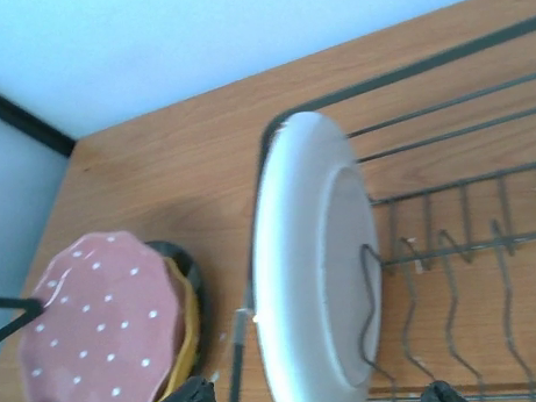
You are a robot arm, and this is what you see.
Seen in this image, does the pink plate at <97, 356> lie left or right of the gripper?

left

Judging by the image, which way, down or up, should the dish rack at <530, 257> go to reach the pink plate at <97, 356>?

down

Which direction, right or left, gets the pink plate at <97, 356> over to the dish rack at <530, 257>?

right

